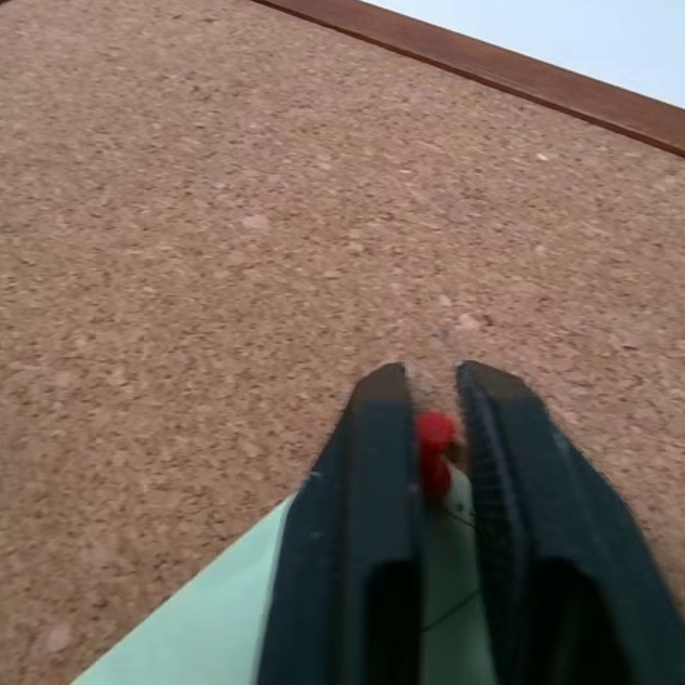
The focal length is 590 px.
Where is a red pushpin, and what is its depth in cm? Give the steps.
Location: (435, 426)
Edges: (435, 411), (435, 500)
Apparent size = 500 - 411 = 89 px
True size ≈ 1.4 cm
Depth = focal length × true size / apparent size = 590 × 1.4 / 89 = 9.3 cm
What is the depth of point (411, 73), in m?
0.171
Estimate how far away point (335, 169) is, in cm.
14.4
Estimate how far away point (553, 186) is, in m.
0.141
